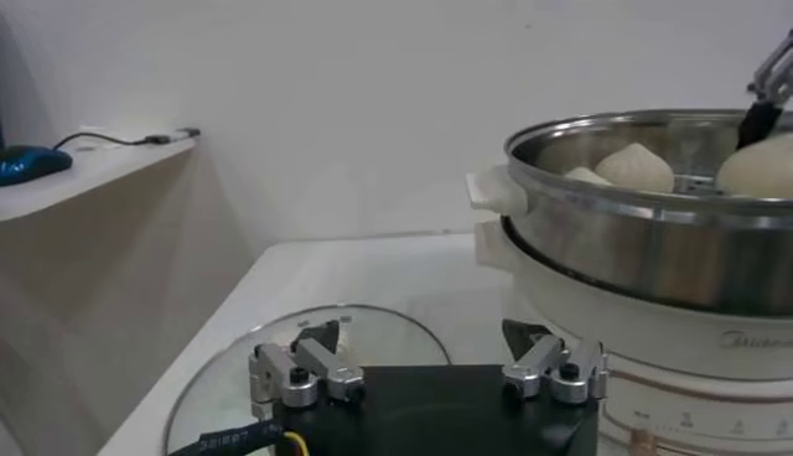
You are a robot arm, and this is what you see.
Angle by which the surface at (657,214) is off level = 88 deg
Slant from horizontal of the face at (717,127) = 70 deg
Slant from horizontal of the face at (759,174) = 45 deg
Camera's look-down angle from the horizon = 24 deg
